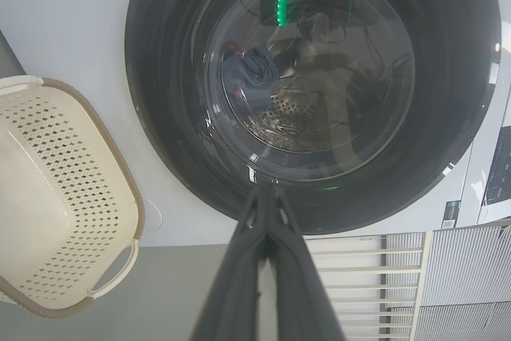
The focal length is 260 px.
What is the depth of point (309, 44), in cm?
34.9
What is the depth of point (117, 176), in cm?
44.7
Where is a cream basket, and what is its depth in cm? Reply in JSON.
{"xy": [28, 189], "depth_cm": 40.7}
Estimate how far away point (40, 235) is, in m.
0.415
